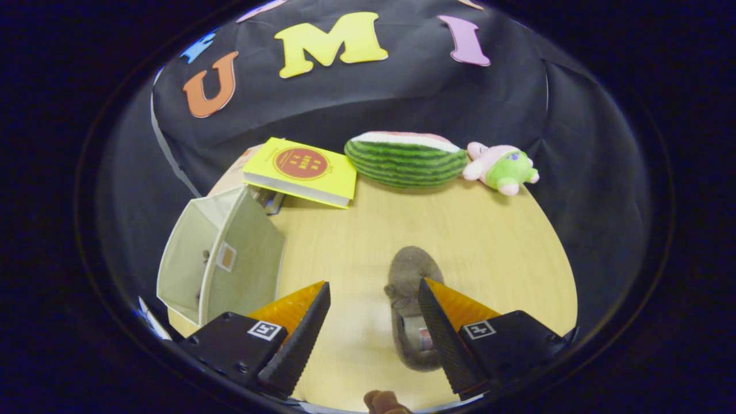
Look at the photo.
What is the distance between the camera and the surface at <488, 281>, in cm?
25.3cm
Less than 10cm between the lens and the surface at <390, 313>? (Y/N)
N
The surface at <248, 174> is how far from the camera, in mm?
338mm
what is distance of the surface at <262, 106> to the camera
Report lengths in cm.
47.6cm
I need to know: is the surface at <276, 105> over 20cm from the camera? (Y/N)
Y
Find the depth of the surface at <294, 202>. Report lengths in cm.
45.8cm
